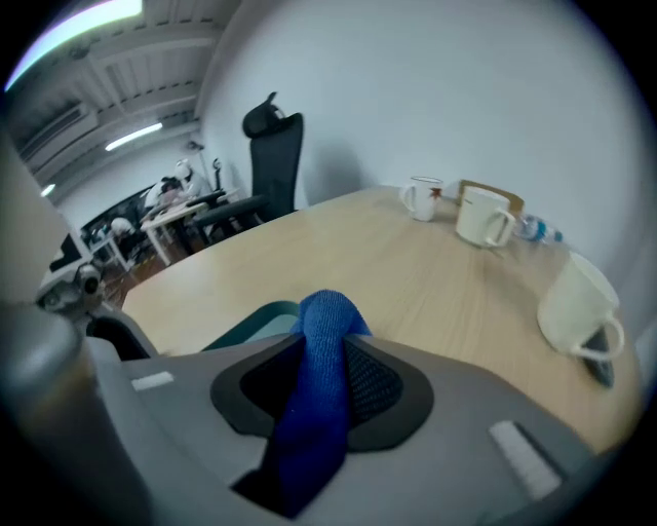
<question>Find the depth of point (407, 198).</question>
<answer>31.8 centimetres</answer>
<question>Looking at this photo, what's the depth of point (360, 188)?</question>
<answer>79.3 centimetres</answer>
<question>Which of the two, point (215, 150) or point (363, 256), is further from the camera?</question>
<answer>point (215, 150)</answer>
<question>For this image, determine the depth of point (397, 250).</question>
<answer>24.1 centimetres</answer>
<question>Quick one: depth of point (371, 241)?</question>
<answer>26.9 centimetres</answer>
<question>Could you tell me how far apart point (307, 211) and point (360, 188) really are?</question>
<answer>49.5 centimetres</answer>
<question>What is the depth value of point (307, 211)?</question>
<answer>43.6 centimetres</answer>
